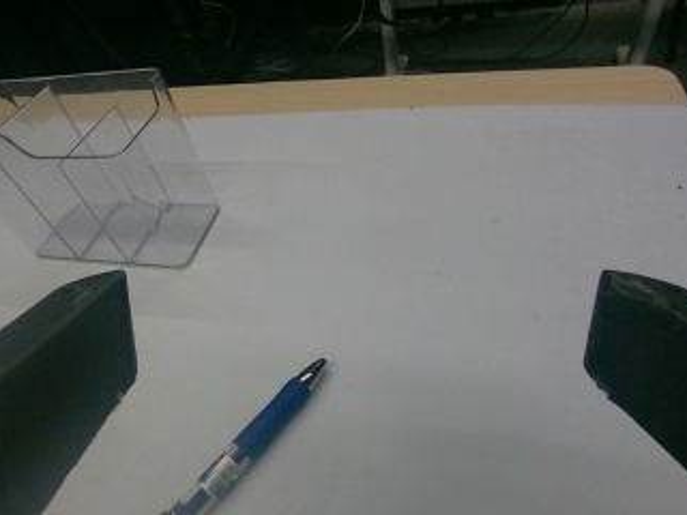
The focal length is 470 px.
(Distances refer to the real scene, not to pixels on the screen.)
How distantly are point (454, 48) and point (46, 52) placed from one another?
1314 millimetres

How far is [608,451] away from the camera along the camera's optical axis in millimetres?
182

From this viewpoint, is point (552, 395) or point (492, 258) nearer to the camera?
point (552, 395)

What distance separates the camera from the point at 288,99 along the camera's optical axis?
0.449 metres

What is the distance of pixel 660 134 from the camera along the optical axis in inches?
11.83

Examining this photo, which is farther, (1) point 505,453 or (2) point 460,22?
(2) point 460,22

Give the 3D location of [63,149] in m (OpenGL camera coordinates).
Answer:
(-0.175, 0.068, -0.279)

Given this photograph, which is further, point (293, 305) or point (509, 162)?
point (509, 162)

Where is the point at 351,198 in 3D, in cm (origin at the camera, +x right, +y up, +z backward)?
(0.4, 3.8, -30.3)

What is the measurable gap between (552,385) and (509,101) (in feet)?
0.866

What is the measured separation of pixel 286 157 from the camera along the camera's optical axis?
1.131 ft

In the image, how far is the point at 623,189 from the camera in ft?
0.897

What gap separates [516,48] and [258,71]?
93.4 cm

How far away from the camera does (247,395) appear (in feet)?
0.716

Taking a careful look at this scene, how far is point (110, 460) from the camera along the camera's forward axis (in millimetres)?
206

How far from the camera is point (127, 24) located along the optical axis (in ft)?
4.680

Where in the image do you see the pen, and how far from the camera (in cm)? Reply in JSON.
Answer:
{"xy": [262, 438], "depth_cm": 19.5}

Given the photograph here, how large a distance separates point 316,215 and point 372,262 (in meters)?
0.056
